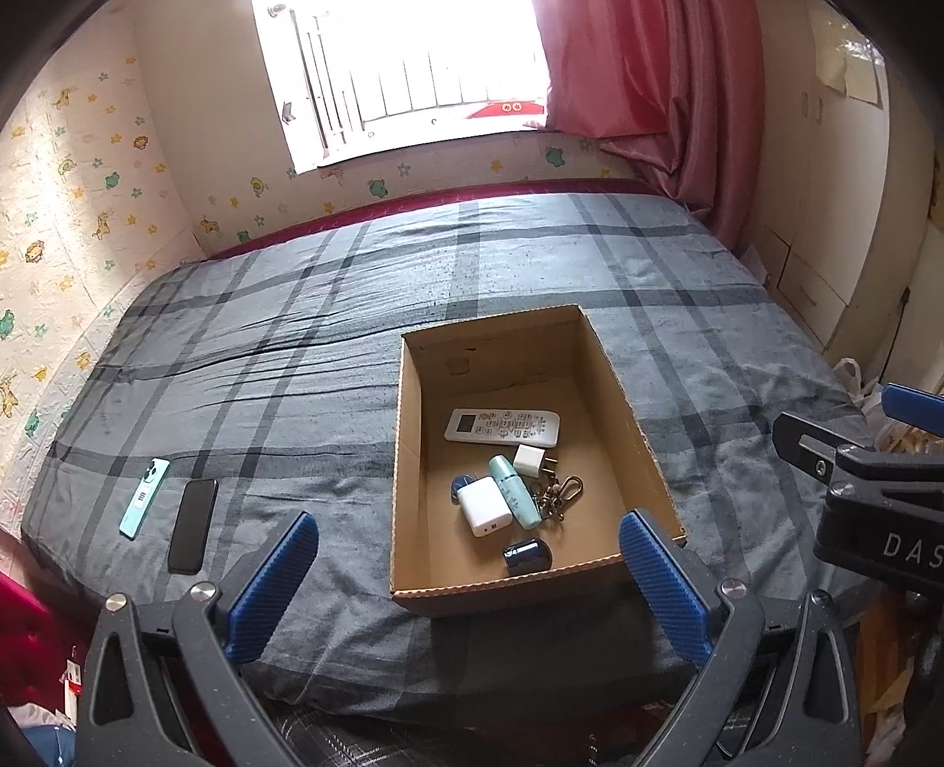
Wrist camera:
**From this vantage point, how far off is the black phone? Tell me briefly.**
398 mm or so.

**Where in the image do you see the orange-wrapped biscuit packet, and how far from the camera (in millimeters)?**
There isn't an orange-wrapped biscuit packet in this view.

**Where in the image do you see a bigger white charger, and how far from the camera (in millimeters)?**
(485,505), 357 mm

**Is a green tube visible? Reply YES or NO.**
YES

